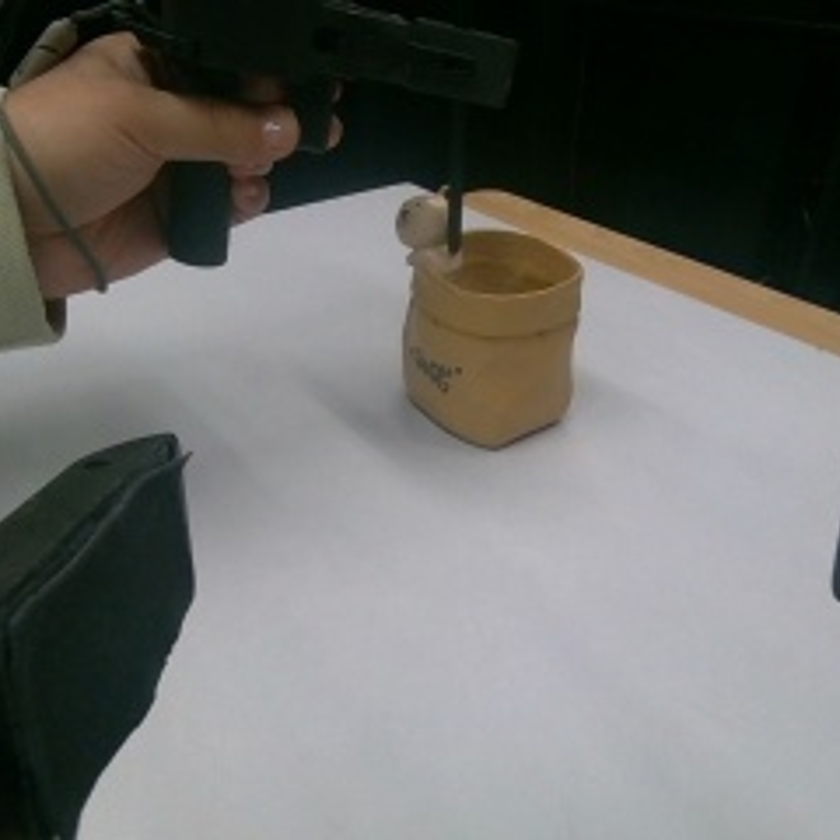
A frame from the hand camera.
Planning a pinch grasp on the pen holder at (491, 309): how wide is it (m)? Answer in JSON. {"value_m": 0.077}
